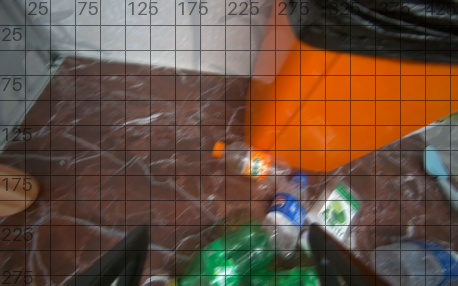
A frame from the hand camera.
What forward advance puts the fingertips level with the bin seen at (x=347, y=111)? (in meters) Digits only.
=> 0.154
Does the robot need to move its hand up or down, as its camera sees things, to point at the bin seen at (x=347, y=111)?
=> up
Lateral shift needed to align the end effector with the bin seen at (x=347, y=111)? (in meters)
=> 0.169 to the right
